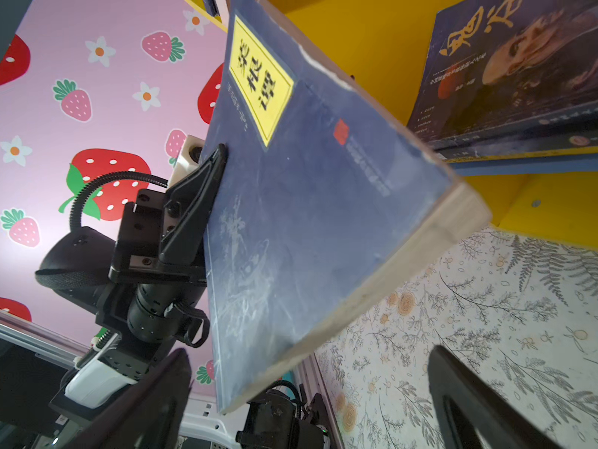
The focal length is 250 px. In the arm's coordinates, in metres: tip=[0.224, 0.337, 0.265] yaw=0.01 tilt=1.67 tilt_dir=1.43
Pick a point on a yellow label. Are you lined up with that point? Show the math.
Yellow label: pixel (265, 83)
Where the gripper would land if lowered vertically: (306, 363)
Offset right in the image: about 0.073 m (measured parallel to the ground, though from here the point appears left of the landing spot)
Offset up in the image: about 0.064 m
Image right, in the arm's axes = (cos(yaw), sin(yaw)) = (cos(0.01), sin(0.01)) = (1.000, 0.010)
Image up, in the arm's axes = (-sin(yaw), cos(yaw)) = (-0.010, 1.000)
Move = offset right * image right + offset up * image up = 0.073 * (1.000, 0.010) + 0.064 * (-0.010, 1.000) = (0.072, 0.065) m
Goal = tip + move = (0.224, 0.337) + (0.072, 0.065) = (0.296, 0.402) m
Length of the move = sqrt(0.072^2 + 0.065^2) = 0.097 m
Lined up (within 0.02 m)? 0.097 >= 0.02, so no
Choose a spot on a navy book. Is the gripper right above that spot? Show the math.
Navy book: pixel (342, 204)
Where the gripper would land if lowered vertically: (306, 363)
Offset right in the image: about 0.055 m
Offset up in the image: about -0.007 m (measured parallel to the ground, though from here the point appears above the landing spot)
Image right, in the arm's axes = (cos(yaw), sin(yaw)) = (cos(0.01), sin(0.01)) = (1.000, 0.010)
Image up, in the arm's axes = (-sin(yaw), cos(yaw)) = (-0.010, 1.000)
Move = offset right * image right + offset up * image up = 0.055 * (1.000, 0.010) + (-0.007) * (-0.010, 1.000) = (0.055, -0.006) m
Goal = tip + move = (0.224, 0.337) + (0.055, -0.006) = (0.279, 0.331) m
Length of the move = sqrt(0.055^2 + (-0.006)^2) = 0.055 m
Lined up (within 0.02 m)? 0.055 >= 0.02, so no
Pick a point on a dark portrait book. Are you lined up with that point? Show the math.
Dark portrait book: pixel (529, 64)
Where the gripper would land if lowered vertically: (306, 363)
Offset right in the image: about 0.181 m
Offset up in the image: about 0.108 m
Image right, in the arm's axes = (cos(yaw), sin(yaw)) = (cos(0.01), sin(0.01)) = (1.000, 0.010)
Image up, in the arm's axes = (-sin(yaw), cos(yaw)) = (-0.010, 1.000)
Move = offset right * image right + offset up * image up = 0.181 * (1.000, 0.010) + 0.108 * (-0.010, 1.000) = (0.180, 0.110) m
Goal = tip + move = (0.224, 0.337) + (0.180, 0.110) = (0.404, 0.447) m
Length of the move = sqrt(0.180^2 + 0.110^2) = 0.211 m
Lined up (within 0.02 m)? 0.211 >= 0.02, so no
